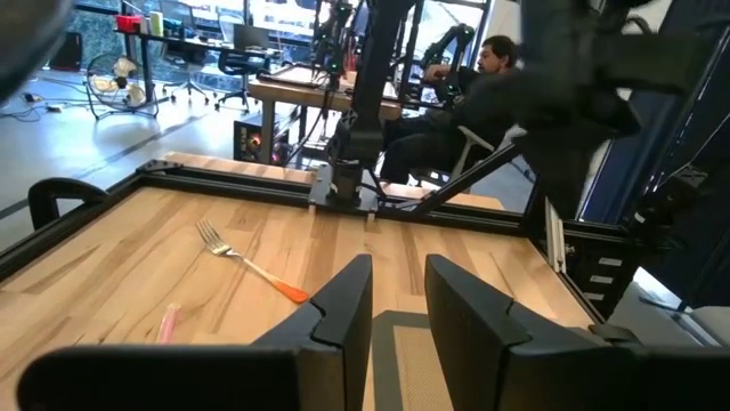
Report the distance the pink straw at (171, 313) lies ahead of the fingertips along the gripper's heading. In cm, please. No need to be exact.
The remaining forward travel before the fingers are even with the pink straw at (171, 313) is 25 centimeters.
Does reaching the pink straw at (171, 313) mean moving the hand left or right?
Relative to my fingers, the pink straw at (171, 313) is on my left.
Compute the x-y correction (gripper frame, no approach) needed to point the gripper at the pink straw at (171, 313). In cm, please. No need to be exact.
The sideways and vertical offset from the gripper's axis to the pink straw at (171, 313) is 23 centimeters left and 19 centimeters down.
